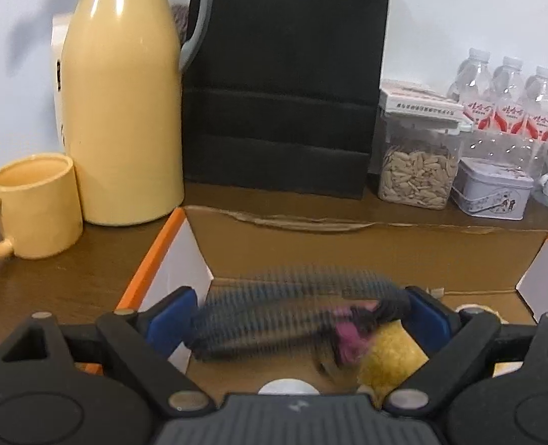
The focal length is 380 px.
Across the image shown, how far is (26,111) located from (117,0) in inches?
18.77

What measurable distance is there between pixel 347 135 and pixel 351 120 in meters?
0.02

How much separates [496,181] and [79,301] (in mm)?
501

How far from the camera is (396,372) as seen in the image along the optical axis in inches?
7.31

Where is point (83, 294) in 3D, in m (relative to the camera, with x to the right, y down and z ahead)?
(-0.161, 0.062, 0.286)

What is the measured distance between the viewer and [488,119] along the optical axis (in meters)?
0.48

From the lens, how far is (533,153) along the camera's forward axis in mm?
491

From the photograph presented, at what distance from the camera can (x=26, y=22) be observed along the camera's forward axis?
536 millimetres

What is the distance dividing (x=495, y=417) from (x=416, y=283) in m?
0.27

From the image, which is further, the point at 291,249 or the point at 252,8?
the point at 252,8

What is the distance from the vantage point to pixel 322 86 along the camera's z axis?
437 mm

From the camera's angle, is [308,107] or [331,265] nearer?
[331,265]

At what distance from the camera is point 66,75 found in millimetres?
322

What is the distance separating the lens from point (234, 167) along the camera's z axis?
0.50 m

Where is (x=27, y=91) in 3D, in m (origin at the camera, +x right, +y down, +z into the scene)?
(-0.497, -0.249, 0.601)

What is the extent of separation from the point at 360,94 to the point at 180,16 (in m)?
0.26

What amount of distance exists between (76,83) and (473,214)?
0.51 meters

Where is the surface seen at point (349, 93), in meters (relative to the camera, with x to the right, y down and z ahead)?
(0.091, -0.157, 0.434)

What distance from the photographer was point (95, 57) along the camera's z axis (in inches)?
12.09

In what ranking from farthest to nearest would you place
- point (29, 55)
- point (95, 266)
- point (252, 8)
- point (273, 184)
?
point (29, 55) > point (273, 184) > point (252, 8) > point (95, 266)

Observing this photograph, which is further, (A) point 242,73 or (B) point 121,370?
(A) point 242,73

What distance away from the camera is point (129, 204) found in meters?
0.38

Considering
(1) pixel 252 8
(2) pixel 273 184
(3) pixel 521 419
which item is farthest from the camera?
(2) pixel 273 184
